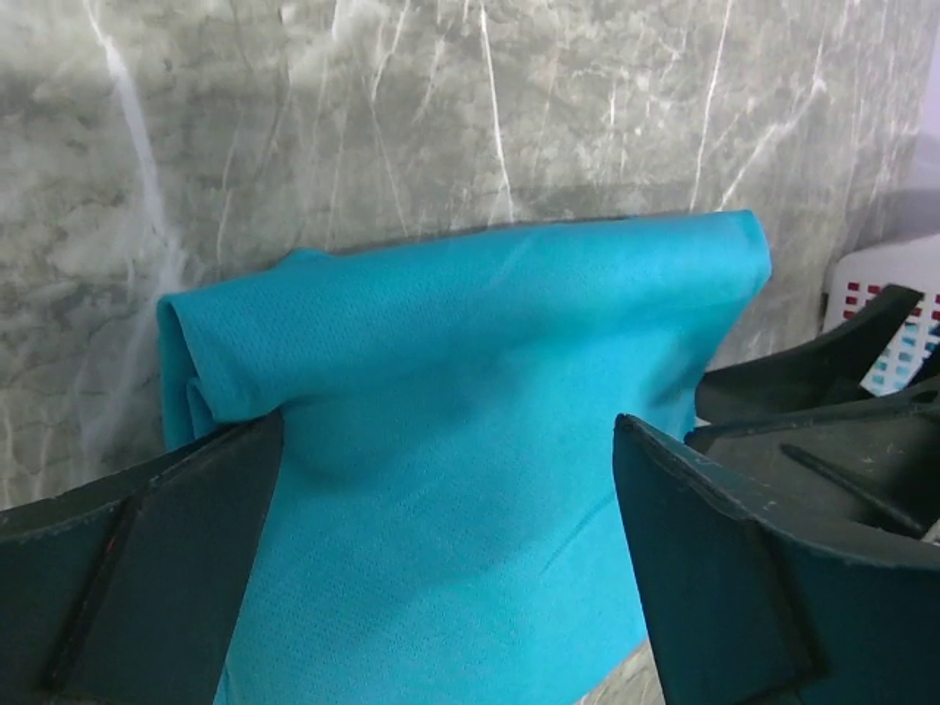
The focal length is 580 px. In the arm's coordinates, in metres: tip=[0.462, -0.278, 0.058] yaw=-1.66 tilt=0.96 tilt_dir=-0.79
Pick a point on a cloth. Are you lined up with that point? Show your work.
Cloth: pixel (442, 561)
Going straight down, the gripper lands at: (395, 405)
Offset right in the picture: about 0.014 m
Offset up in the picture: about -0.054 m
Picture right, in the arm's axes = (cos(yaw), sin(yaw)) = (cos(-1.66), sin(-1.66)) = (-0.089, -0.996)
Picture up, in the arm's axes = (-sin(yaw), cos(yaw)) = (0.996, -0.089)
Move = offset right * picture right + offset up * picture up = 0.014 * (-0.089, -0.996) + (-0.054) * (0.996, -0.089) = (-0.055, -0.009) m
New position = tip + move = (0.462, -0.278) + (-0.055, -0.009) = (0.407, -0.287) m
Length of the move = sqrt((-0.055)^2 + (-0.009)^2) = 0.056 m
Lined up (within 0.02 m)? 0.056 >= 0.02, so no
